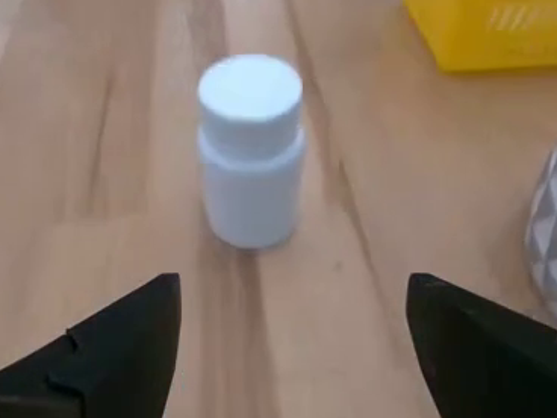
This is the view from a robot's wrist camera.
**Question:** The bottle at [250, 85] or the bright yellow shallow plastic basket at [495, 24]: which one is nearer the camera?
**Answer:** the bottle

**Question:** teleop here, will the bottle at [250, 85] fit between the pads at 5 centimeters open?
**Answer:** yes

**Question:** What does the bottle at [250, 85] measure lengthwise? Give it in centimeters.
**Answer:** 7.6 centimeters

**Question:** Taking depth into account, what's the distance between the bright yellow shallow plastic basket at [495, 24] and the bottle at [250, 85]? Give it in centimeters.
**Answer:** 16.3 centimeters

